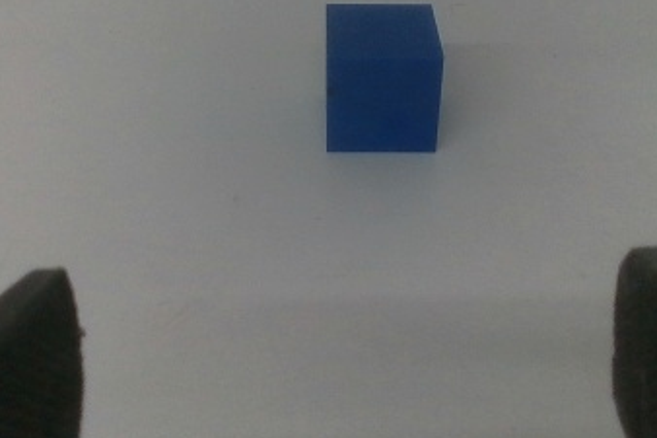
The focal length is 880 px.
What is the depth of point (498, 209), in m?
0.368
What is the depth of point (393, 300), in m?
0.324
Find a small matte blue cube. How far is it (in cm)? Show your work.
Pixel: (385, 49)
Edge pixels: (384, 4), (384, 150)
Span in pixels = 150 - 4 = 146 px
Real span: about 6.7 cm
Distance = focal length * real span / span in pixels = 880 * 6.7 / 146 = 40.4 cm
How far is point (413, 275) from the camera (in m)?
0.335
